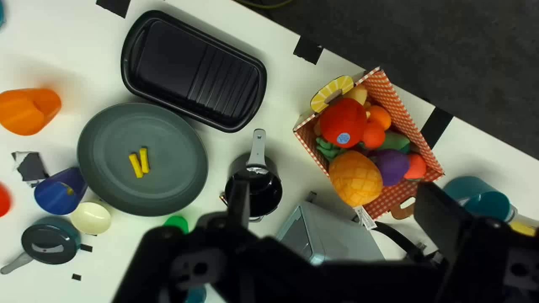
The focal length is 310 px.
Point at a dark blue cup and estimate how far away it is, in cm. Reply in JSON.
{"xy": [59, 196], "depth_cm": 58.4}
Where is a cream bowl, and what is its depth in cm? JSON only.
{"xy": [91, 218], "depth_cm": 66.7}
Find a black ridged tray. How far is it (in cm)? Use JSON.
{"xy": [193, 71], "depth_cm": 57.2}
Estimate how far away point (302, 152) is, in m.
0.662
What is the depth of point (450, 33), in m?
1.351
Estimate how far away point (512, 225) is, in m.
0.751
